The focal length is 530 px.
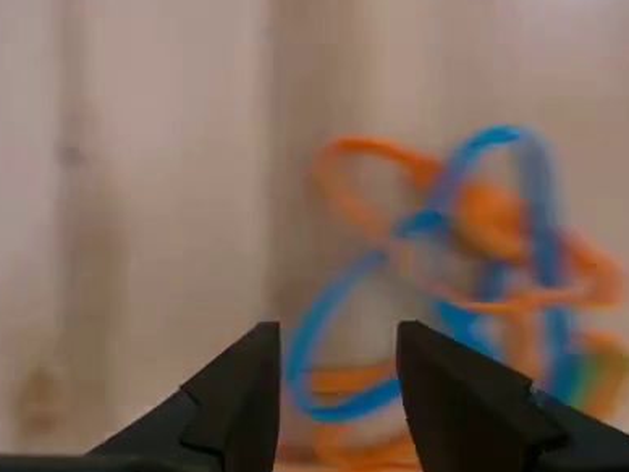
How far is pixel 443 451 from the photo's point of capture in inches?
3.25

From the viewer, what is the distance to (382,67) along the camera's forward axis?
0.456ft

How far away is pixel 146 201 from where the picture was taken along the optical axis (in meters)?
0.119

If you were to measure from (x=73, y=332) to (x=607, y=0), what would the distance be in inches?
6.93

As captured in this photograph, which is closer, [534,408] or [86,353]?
[534,408]

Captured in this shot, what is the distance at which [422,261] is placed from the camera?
141mm

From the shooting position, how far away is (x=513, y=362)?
0.473ft

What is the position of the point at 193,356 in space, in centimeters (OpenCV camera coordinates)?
(-2.9, 2.9, 12.3)

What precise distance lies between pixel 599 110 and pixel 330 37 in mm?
88

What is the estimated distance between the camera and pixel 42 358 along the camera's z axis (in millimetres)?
112

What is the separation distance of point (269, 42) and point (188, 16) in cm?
2.0

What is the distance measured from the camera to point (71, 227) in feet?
0.375

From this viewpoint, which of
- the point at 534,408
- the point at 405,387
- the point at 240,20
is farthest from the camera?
the point at 240,20

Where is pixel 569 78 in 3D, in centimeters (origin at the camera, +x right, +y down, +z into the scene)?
(7.5, -4.6, 15.9)

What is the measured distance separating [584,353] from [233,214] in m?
0.109

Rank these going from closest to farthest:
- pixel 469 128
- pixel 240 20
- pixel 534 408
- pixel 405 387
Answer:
1. pixel 534 408
2. pixel 405 387
3. pixel 240 20
4. pixel 469 128

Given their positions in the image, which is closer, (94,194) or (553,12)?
(94,194)

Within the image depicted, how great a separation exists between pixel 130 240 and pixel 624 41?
6.18 inches

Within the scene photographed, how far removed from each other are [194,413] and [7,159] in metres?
0.078

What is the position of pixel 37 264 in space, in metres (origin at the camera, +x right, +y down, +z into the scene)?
(-0.061, 0.006, 0.112)

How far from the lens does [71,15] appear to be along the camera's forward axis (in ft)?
0.373

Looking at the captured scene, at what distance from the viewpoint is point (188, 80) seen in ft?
0.401
